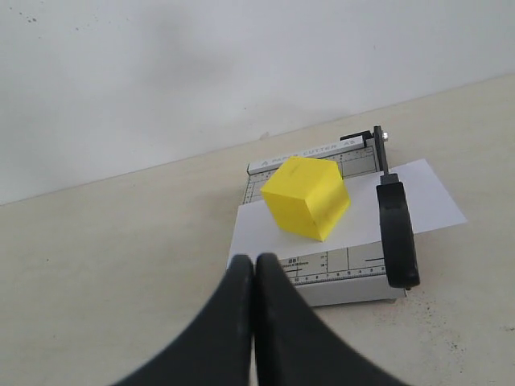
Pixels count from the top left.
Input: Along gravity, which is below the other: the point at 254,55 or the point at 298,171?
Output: The point at 298,171
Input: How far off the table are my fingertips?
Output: 245 millimetres
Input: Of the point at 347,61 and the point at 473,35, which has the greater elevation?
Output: The point at 347,61
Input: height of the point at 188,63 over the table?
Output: 171 millimetres
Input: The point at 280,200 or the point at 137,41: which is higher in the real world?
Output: The point at 137,41
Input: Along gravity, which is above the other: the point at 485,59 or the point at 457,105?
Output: The point at 485,59
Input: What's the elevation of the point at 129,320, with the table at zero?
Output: 0 millimetres
